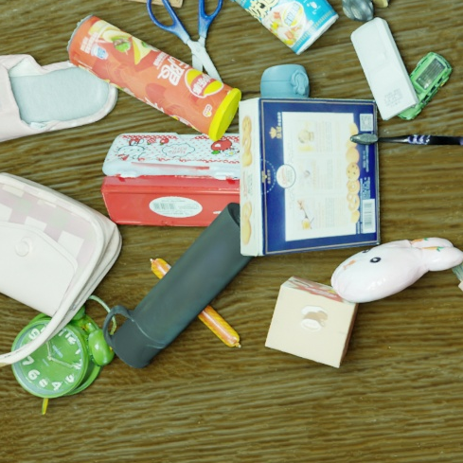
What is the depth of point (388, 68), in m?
1.057
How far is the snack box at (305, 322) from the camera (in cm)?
107.0
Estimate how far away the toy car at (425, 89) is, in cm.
107.7
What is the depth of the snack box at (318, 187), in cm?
103.5
